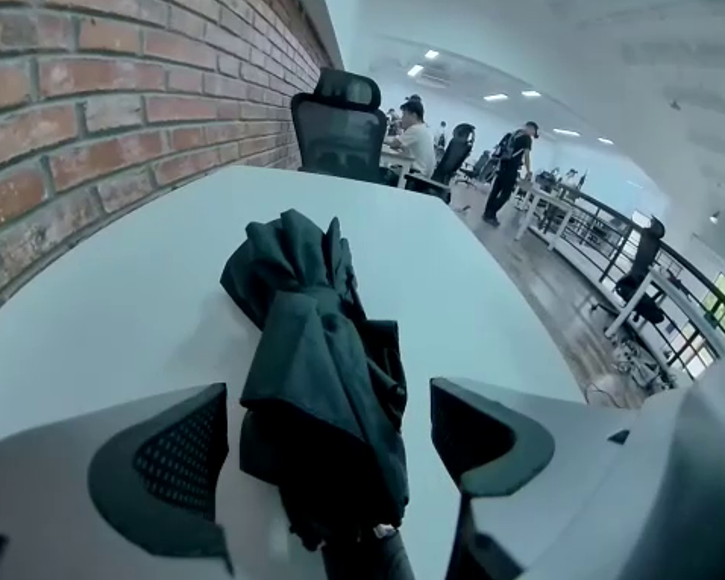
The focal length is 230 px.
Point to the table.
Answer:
(100, 312)

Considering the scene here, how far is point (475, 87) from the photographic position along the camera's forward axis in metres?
3.044

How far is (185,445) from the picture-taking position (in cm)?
6.0

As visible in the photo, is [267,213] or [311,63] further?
[311,63]

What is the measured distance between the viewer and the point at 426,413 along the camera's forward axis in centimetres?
14.2

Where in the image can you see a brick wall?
(43, 85)

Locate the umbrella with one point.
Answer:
(320, 386)

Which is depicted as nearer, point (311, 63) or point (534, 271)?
point (311, 63)

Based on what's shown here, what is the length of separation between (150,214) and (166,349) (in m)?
0.270

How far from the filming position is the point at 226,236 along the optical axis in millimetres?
248

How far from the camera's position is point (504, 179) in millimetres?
2770

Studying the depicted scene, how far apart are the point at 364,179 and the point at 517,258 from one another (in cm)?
215.3

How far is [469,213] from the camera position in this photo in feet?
10.664

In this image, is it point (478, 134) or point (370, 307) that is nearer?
point (370, 307)

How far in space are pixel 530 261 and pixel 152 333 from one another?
306.4 cm

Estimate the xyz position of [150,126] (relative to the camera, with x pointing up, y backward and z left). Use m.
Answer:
(0.268, -0.227, 0.341)

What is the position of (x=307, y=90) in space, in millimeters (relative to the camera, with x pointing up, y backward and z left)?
(1165, -1034, 289)

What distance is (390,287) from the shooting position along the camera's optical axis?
9.33 inches

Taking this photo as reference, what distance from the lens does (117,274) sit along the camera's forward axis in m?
0.156

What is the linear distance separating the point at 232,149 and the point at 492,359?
73.0 cm
